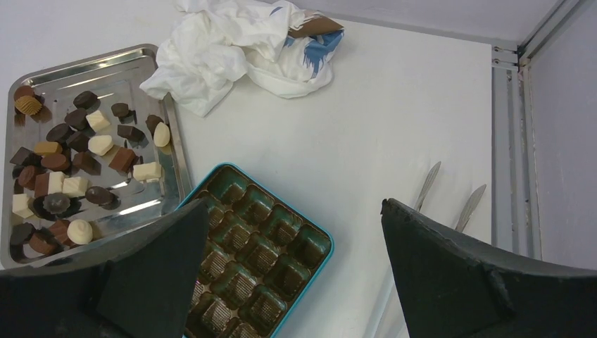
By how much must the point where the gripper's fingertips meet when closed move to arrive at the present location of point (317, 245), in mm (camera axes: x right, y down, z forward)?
(28, 79, 237)

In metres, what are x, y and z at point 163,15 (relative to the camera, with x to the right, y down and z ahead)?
(-0.260, -0.302, 0.589)

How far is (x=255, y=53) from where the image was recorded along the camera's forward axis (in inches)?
19.26

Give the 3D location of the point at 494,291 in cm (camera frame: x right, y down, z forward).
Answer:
(4.2, 2.6, 6.4)

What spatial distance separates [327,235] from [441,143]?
0.246 metres

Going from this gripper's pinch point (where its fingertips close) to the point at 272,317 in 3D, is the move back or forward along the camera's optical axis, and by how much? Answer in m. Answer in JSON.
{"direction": "forward", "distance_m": 0.210}

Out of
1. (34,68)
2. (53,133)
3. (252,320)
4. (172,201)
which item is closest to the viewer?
(252,320)

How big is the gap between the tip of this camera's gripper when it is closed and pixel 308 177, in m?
0.295

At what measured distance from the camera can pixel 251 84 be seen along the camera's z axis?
0.516 metres

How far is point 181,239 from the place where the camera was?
113mm

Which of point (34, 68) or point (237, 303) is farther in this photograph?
point (34, 68)

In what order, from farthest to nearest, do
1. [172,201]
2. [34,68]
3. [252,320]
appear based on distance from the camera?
1. [34,68]
2. [172,201]
3. [252,320]

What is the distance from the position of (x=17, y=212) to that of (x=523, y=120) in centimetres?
78.1

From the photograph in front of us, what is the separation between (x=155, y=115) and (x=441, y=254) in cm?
50.3

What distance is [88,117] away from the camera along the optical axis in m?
0.475

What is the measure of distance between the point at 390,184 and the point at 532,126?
286mm

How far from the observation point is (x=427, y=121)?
47.9 cm

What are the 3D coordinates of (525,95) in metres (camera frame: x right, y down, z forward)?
(0.401, -0.131, 0.529)

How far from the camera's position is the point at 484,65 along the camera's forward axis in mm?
523

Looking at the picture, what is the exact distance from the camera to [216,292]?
0.369 m

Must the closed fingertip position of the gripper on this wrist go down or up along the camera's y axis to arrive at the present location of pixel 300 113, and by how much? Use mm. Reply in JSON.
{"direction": "up", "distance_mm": 107}

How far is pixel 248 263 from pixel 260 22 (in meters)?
0.379

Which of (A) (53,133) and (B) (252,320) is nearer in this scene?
(B) (252,320)

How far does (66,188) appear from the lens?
1.406 ft

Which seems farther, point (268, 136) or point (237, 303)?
point (268, 136)

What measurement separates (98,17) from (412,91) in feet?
2.003

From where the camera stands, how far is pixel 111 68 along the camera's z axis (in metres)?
0.536
